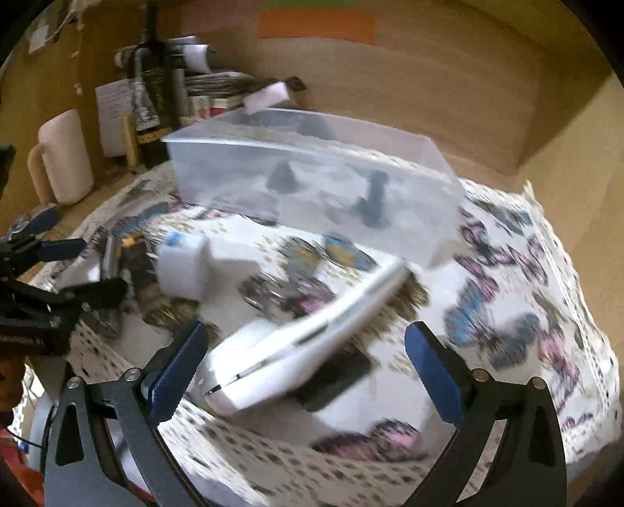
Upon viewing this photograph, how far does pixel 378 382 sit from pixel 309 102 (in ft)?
1.389

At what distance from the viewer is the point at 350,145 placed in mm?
316

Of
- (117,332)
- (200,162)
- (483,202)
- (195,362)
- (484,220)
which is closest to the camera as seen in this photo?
(195,362)

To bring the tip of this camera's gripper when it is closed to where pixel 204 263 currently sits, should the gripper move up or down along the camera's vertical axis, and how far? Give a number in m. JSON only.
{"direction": "up", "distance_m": 0.033}

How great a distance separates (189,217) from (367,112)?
331mm

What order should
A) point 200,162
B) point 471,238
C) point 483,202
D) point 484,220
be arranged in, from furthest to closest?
point 483,202 → point 484,220 → point 471,238 → point 200,162

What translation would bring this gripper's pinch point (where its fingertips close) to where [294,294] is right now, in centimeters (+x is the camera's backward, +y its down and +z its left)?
(-2.9, -1.3, 0.9)

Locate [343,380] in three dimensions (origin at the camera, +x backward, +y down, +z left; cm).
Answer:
(-11.8, 6.6, -2.0)

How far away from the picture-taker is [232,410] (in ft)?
0.297

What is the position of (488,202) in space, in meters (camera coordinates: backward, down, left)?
(-0.287, -0.087, -0.283)

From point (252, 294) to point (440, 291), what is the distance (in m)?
0.142

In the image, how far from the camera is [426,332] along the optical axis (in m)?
0.093

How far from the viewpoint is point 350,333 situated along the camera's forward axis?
122 mm

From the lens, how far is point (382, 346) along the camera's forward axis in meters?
0.134

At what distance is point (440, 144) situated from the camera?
1.122 feet

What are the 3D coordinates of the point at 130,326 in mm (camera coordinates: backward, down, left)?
(-126, 45, 117)

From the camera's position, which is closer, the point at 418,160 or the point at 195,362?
the point at 195,362

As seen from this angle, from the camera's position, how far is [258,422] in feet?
0.322

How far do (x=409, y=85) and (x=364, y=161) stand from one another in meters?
0.295

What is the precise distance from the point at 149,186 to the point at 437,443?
1.230 ft

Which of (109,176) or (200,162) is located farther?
(109,176)

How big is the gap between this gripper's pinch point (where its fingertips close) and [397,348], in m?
0.058

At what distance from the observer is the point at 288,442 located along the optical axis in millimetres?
92

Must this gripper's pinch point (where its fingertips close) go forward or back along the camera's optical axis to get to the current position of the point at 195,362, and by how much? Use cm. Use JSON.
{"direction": "back", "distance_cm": 4.0}

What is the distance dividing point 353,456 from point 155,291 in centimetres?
15.6

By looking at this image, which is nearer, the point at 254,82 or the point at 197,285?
the point at 197,285

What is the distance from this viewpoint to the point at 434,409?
0.337 ft
